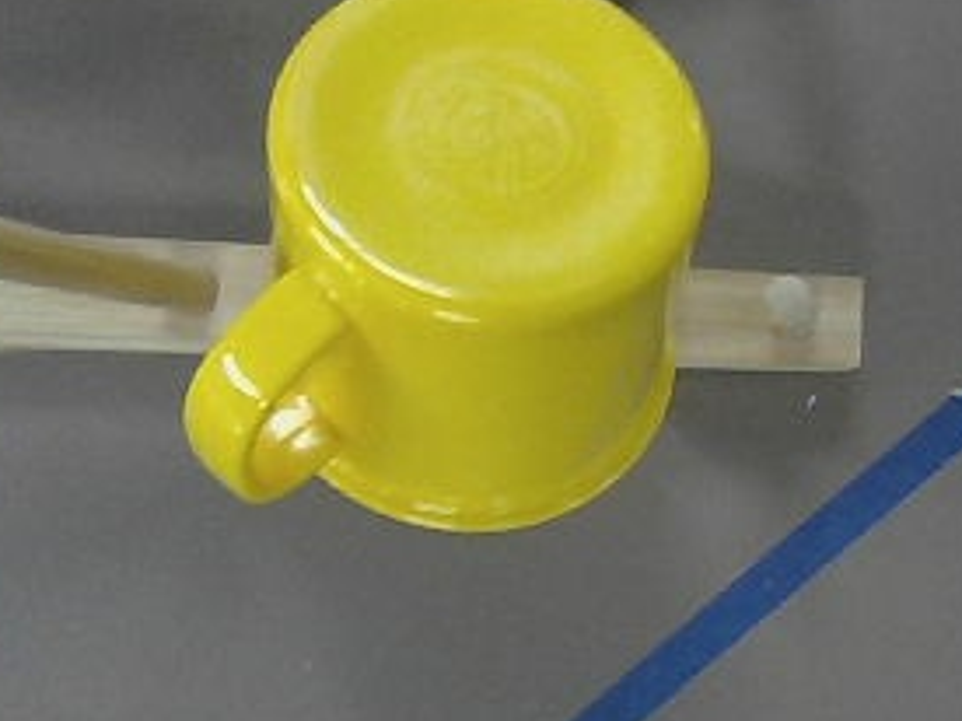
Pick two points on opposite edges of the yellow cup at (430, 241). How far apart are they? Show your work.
Physical size ≈ 5.9 cm
Edges: (273, 213), (673, 286)
Size in pixels = √((673 - 273)² + (286 - 213)²) = 407 px
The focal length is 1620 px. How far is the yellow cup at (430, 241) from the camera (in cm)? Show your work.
Distance = focal length · physical size / size in pixels = 1620 · 5.9 / 407 = 23.5 cm
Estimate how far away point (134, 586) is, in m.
0.351
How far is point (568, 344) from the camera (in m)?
0.241
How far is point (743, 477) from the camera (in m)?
0.340
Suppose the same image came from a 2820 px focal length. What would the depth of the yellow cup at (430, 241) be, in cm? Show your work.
Distance = focal length · physical size / size in pixels = 2820 · 5.9 / 407 = 40.9 cm
